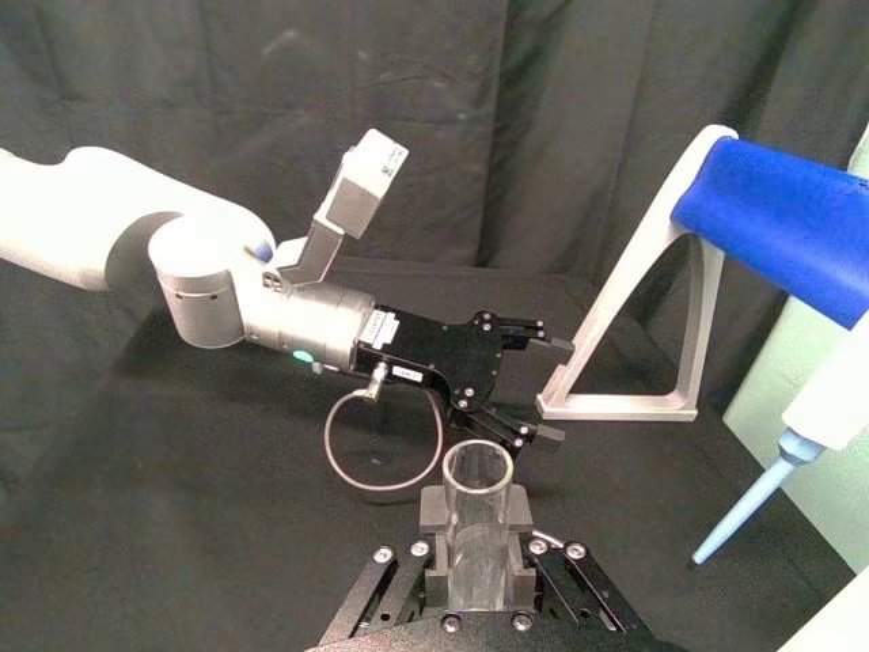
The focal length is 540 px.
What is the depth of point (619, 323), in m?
0.731
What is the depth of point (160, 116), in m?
0.718
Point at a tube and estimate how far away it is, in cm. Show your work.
Position in the image: (478, 467)
Endpoints: (447, 525), (507, 525)
Size in the image = 507 - 447 = 60 px
Real size: about 1.8 cm
Distance = focal length * real size / size in the image = 540 * 1.8 / 60 = 16.2 cm
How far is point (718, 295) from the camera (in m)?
0.857
